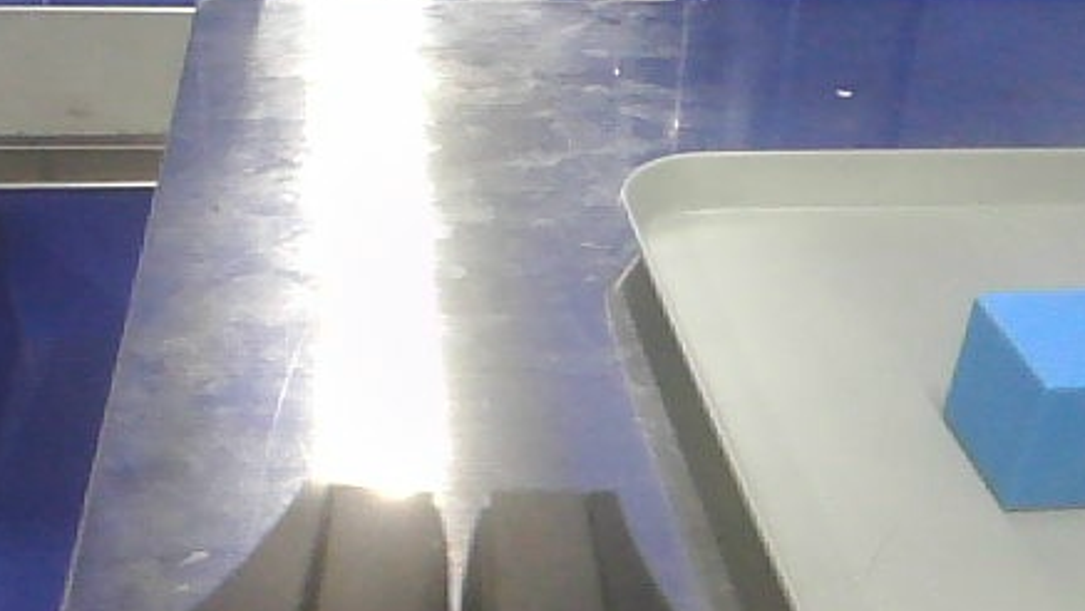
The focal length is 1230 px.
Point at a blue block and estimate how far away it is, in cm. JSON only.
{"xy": [1071, 398], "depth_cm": 25.5}
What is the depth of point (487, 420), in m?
0.304
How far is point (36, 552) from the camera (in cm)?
96.1
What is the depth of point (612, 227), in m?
0.388
